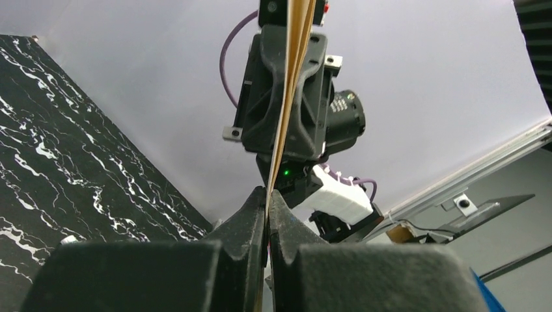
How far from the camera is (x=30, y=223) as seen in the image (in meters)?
0.46

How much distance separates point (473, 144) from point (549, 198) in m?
2.83

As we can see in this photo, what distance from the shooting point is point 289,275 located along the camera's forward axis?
4.6 centimetres

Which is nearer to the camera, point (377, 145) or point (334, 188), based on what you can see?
point (334, 188)

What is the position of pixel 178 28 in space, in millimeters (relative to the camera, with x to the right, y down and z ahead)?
(-240, -338, 724)

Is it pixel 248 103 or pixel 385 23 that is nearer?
pixel 248 103

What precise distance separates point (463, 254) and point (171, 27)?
10.596ft

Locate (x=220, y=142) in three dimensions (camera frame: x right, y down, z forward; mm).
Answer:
(-147, -47, 821)

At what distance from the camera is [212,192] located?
34.72 inches

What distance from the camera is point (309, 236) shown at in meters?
0.09

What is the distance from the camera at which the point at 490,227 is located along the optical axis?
2.73 m

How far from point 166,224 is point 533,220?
336.7cm

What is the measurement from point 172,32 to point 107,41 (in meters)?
0.18

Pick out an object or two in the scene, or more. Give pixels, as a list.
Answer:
- tan sheet [293, 71]

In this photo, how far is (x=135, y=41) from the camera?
74.1 centimetres

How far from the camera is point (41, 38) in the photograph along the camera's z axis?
0.75 meters

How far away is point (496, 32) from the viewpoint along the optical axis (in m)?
0.65

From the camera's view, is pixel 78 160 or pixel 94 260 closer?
pixel 94 260
